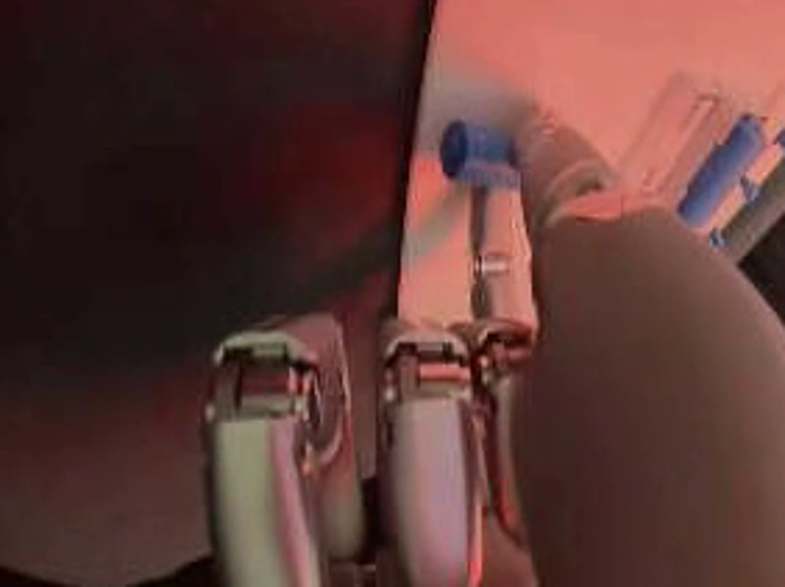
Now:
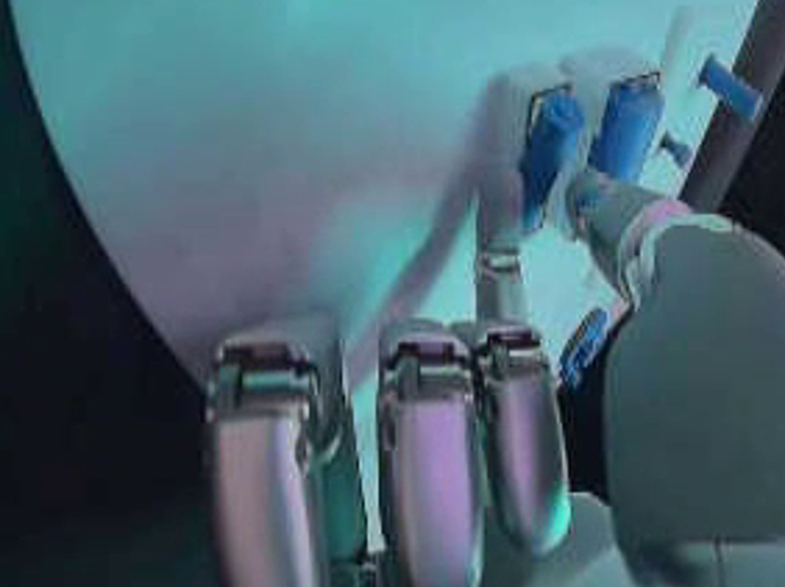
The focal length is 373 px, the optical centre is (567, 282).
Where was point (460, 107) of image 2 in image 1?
[654, 80]
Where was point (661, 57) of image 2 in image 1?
[765, 108]
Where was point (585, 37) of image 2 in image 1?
[729, 72]
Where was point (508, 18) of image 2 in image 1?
[700, 37]
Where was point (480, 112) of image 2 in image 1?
[660, 90]
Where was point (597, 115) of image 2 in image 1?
[725, 130]
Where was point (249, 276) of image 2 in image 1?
[497, 114]
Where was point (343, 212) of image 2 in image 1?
[568, 109]
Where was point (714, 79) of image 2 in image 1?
out of view
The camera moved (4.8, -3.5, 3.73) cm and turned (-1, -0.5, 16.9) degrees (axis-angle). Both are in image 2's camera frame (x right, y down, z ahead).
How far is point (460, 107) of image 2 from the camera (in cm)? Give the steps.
Match in image 1: (654, 80)
Lens distortion: too large to triangulate
Estimated depth ≈ 10.5 cm
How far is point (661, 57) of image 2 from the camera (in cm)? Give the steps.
Match in image 1: (765, 108)
Lens distortion: too large to triangulate
Estimated depth ≈ 18.1 cm
